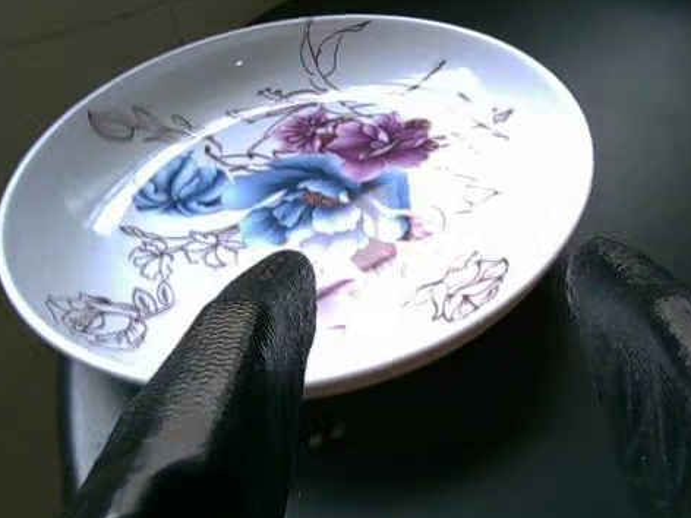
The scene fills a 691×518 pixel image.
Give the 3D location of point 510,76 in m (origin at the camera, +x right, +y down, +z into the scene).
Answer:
(0.071, -0.079, 0.249)

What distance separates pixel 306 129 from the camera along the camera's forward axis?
275mm

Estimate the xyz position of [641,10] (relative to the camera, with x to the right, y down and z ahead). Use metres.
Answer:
(0.188, -0.157, 0.353)

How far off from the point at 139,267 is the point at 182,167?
60 millimetres

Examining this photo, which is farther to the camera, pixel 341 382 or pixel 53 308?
pixel 53 308

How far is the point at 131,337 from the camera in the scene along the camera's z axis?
0.196 meters

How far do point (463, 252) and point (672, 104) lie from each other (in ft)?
0.505

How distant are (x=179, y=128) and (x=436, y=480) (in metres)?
0.199

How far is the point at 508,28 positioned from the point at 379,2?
0.097m

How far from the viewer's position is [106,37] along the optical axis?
0.396 m

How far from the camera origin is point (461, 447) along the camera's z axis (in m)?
0.170

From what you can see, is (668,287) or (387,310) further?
(387,310)

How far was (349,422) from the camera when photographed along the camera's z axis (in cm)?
17.8

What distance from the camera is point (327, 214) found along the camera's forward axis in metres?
0.234

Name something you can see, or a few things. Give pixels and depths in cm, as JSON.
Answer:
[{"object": "white plate", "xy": [305, 189], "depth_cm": 24.7}]

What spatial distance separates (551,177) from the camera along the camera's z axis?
21.1 centimetres

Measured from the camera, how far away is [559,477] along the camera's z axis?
0.161 meters

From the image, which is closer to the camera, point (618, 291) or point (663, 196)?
point (618, 291)
